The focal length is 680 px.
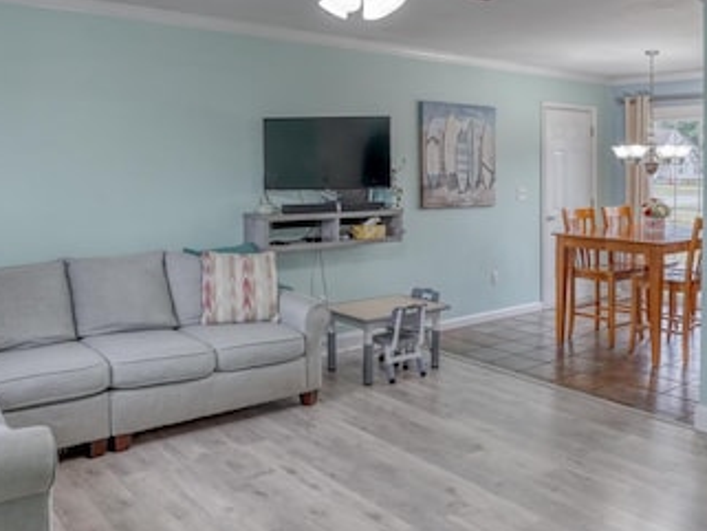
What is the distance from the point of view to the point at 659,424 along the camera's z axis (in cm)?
387

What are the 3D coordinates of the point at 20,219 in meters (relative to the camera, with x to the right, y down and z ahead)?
(-1.89, -0.29, 4.08)

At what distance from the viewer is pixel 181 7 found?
421cm

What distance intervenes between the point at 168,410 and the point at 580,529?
211cm

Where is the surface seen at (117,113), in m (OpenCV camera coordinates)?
(-1.45, -0.96, 4.29)

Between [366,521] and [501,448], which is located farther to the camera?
[501,448]

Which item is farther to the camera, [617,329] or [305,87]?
[617,329]

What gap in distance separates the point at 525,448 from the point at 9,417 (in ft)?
8.08

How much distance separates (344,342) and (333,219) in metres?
1.04

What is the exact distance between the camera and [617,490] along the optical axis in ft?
10.2

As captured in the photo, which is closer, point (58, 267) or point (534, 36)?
point (58, 267)

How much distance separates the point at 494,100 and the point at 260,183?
2512 mm

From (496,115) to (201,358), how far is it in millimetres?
3691

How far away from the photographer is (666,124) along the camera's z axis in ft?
23.0

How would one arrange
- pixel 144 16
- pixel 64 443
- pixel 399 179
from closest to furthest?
pixel 64 443 → pixel 144 16 → pixel 399 179

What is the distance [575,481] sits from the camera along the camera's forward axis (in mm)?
3210

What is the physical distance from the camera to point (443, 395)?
4.42 metres

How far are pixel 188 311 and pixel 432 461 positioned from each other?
68.8 inches

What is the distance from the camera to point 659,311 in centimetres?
484

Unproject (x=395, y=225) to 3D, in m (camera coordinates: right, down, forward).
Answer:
(0.34, -0.32, 5.31)

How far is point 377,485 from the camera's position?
323cm

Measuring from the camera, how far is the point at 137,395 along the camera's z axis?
12.0 ft

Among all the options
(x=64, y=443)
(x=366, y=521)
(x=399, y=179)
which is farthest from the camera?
(x=399, y=179)
